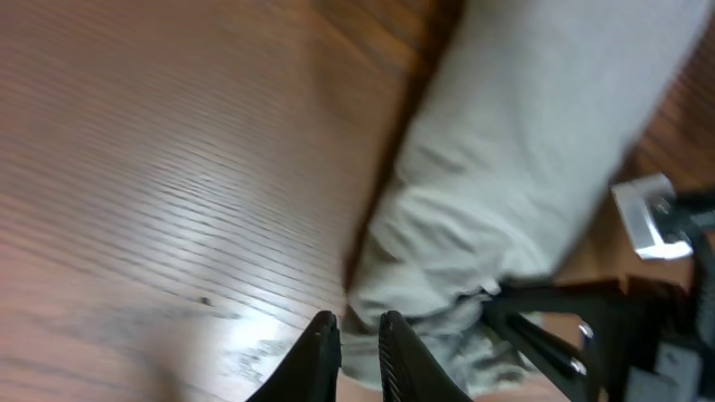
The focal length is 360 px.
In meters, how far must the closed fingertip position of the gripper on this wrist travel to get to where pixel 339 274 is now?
0.156

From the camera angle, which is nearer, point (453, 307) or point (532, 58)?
point (532, 58)

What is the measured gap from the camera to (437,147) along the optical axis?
21.4 cm

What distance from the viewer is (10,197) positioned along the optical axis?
0.197 m

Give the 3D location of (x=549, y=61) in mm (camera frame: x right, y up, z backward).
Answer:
(107, 80, -205)

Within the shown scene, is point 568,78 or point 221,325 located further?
point 221,325

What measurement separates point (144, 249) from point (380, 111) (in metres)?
0.167

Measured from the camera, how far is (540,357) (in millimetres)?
211

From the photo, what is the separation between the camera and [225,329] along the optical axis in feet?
0.804

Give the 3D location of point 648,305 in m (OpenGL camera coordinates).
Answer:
(0.140, -0.050, -0.174)

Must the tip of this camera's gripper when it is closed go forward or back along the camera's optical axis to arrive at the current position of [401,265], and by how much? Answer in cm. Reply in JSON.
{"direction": "forward", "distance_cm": 13.1}

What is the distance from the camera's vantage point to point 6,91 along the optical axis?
0.600ft

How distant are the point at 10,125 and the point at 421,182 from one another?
0.223 metres

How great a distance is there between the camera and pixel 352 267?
250mm

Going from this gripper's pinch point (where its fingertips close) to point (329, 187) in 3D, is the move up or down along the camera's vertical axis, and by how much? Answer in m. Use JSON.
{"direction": "up", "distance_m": 0.043}

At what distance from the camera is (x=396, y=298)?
0.232m

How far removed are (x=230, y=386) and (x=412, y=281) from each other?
15.4 centimetres

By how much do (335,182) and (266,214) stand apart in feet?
0.157

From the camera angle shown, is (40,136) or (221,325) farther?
(221,325)

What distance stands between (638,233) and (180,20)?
0.263m

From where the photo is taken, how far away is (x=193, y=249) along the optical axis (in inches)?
8.86

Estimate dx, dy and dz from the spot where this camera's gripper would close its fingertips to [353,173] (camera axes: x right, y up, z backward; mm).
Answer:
(-3, 52, -136)

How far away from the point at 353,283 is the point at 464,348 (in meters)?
0.092

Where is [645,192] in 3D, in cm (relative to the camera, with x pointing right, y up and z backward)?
(14.4, 0.5, -18.2)

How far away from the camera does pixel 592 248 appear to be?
11.29 inches
